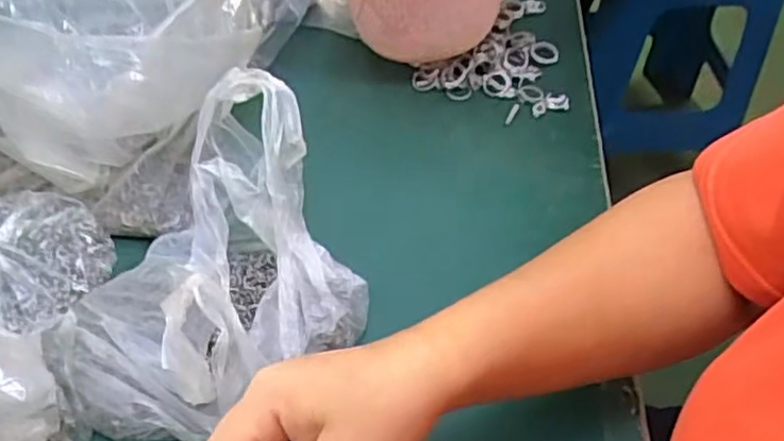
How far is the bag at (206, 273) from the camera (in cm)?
40.8
